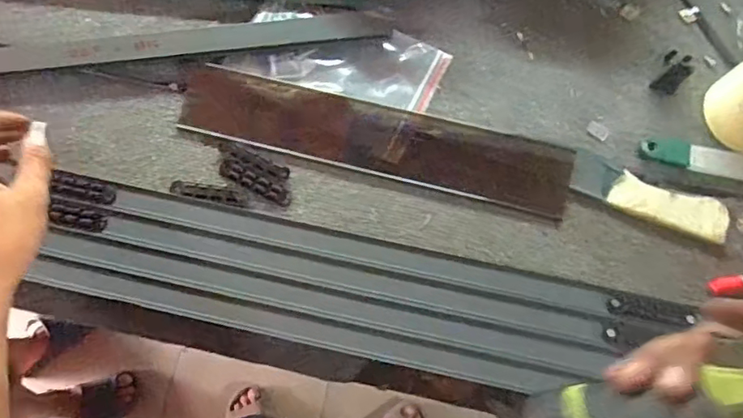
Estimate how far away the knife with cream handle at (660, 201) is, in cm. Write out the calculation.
Edge pixels: (572, 169), (729, 228)
Physical span ≈ 16.8 cm
Apparent span = √((729 − 572)² + (228 − 169)²) = 168 px
Focal length ≈ 570 px
Depth = focal length × physical span / apparent span = 570 × 16.8 / 168 = 57.0 cm
